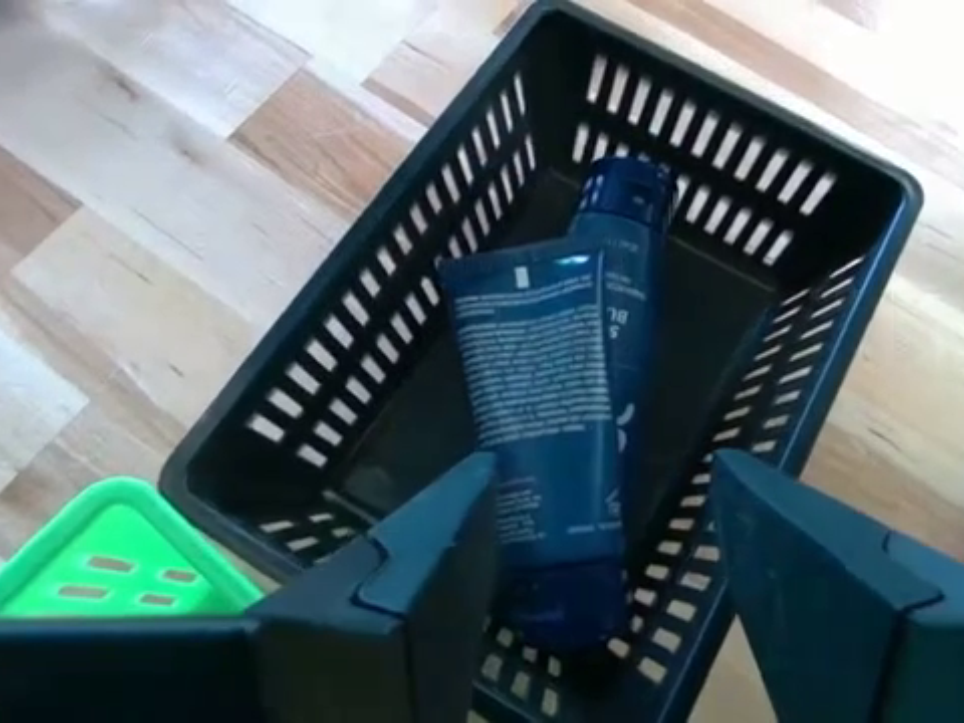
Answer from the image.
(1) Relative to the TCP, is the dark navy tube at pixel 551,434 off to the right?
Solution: Nope.
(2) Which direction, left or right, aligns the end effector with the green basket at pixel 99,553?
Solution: Left.
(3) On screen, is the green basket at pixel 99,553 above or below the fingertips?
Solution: Below.
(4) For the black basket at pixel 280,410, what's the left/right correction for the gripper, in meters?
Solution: Left: 0.073 m.
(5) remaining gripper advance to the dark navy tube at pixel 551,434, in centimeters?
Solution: 4.6 cm.
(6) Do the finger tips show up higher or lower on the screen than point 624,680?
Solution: Higher.
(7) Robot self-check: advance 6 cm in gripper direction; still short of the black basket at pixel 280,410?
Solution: Nope.
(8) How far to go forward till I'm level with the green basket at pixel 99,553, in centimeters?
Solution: 1.0 cm.
